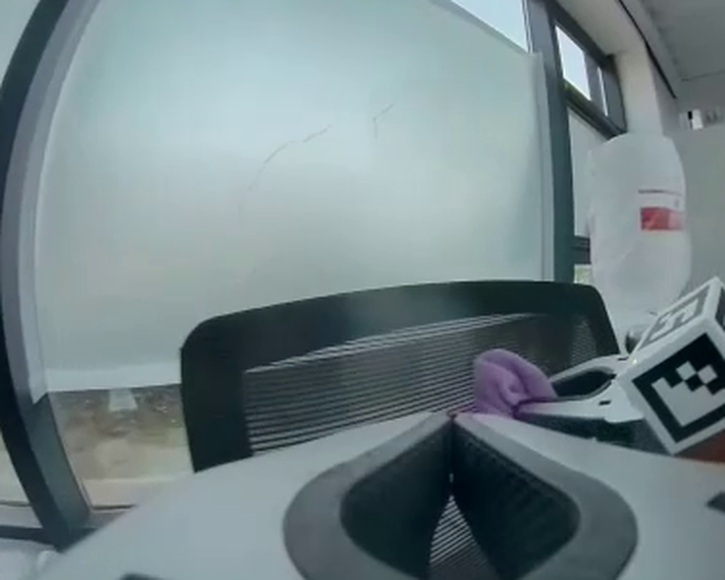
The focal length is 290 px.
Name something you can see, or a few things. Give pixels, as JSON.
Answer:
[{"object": "mesh", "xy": [348, 376]}]

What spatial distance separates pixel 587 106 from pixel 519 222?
0.95 m

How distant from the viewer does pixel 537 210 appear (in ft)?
3.51

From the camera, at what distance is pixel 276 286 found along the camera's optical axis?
0.72m

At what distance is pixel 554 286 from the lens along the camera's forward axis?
322 millimetres

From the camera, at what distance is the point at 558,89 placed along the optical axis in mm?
964

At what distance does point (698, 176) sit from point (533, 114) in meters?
1.23

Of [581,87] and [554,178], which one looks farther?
[581,87]

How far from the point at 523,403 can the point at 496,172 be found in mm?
980

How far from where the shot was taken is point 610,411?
0.15m

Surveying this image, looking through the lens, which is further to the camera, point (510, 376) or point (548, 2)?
point (548, 2)

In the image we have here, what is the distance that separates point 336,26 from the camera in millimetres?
688

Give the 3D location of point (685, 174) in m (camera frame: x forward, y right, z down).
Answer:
(0.986, 1.912, -0.699)

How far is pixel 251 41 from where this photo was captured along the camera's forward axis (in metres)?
0.62

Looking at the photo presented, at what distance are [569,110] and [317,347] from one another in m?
1.71

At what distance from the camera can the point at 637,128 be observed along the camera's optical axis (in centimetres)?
120.8

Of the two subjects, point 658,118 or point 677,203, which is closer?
point 677,203

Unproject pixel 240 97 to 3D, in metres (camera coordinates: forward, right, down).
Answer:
(0.637, -0.323, -0.455)
